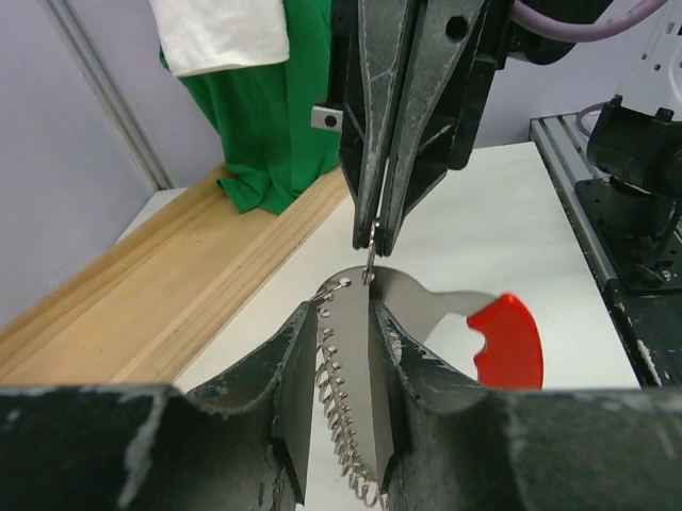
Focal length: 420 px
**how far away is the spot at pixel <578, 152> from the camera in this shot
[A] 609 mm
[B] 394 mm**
[A] 609 mm

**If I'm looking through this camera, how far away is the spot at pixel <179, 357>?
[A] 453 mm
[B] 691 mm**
[A] 453 mm

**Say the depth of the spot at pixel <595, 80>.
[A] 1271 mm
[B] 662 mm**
[B] 662 mm

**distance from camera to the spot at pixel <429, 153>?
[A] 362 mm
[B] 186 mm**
[B] 186 mm

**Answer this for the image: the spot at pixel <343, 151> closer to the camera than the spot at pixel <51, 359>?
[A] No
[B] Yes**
[B] Yes

